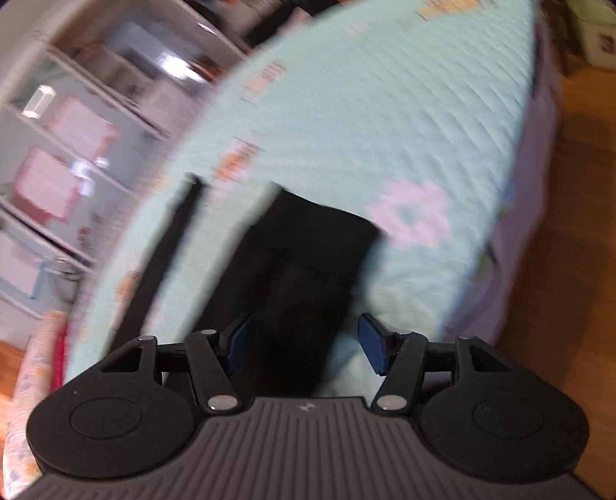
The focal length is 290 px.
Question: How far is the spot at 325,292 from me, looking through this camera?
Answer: 172 mm.

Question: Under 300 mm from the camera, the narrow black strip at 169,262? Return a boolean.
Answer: False

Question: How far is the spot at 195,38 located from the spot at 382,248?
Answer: 3171 mm.

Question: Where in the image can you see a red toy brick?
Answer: No red toy brick in view, so I can't say.

